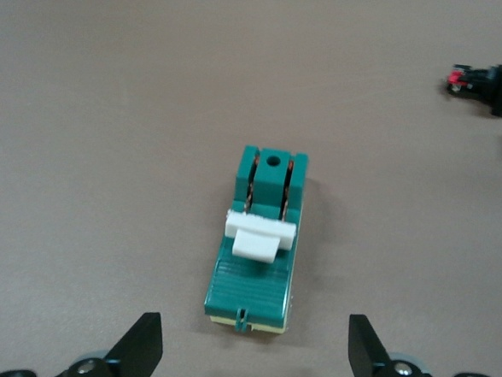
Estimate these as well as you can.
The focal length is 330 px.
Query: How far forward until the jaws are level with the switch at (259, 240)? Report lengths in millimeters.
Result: 14 mm.
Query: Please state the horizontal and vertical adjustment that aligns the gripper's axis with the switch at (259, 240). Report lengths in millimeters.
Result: Right by 1 mm / up by 44 mm.
